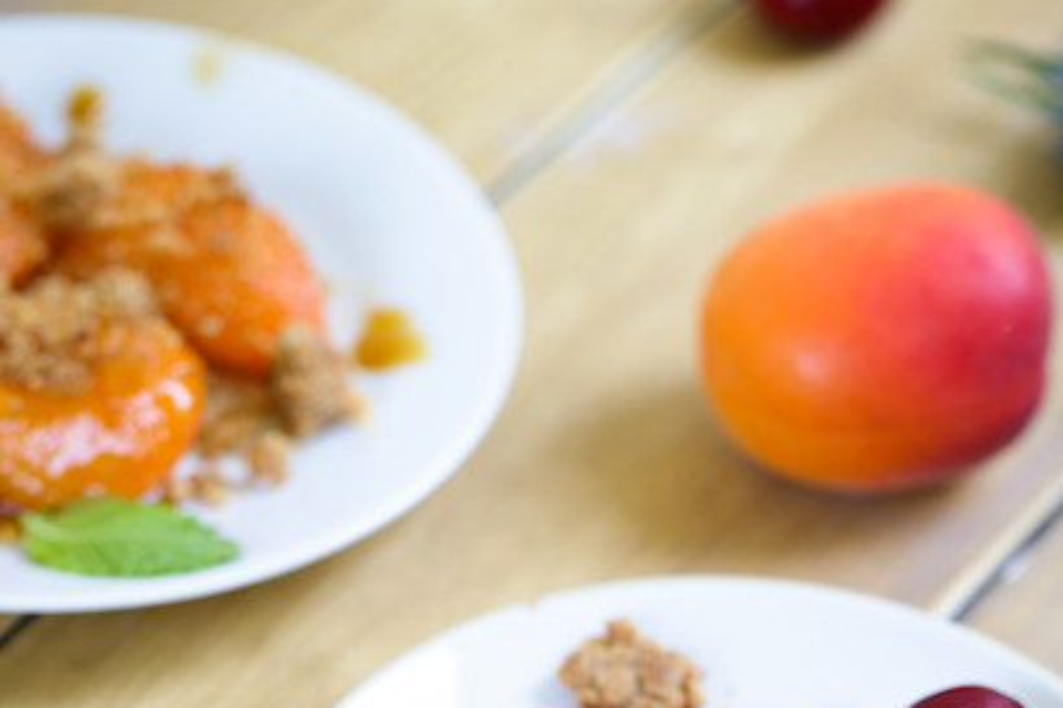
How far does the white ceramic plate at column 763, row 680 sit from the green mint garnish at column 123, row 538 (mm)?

~111 mm

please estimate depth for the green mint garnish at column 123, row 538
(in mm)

~536 mm

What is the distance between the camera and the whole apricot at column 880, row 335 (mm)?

~548 mm

